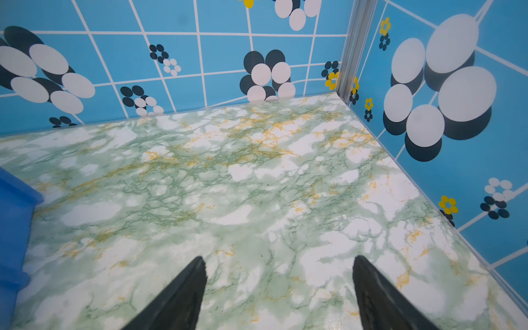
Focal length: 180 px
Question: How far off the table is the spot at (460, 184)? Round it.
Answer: 1in.

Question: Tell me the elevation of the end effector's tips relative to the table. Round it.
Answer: 7in.

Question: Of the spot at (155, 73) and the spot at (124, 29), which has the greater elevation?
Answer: The spot at (124, 29).

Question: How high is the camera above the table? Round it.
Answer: 11in.

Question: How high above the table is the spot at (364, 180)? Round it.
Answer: 0in.

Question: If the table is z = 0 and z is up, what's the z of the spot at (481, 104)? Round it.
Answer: 5in.

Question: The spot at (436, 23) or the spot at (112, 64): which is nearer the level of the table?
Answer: The spot at (112, 64).

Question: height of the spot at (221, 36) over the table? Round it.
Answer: 6in.

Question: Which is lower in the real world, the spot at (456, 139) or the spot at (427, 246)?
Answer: The spot at (427, 246).

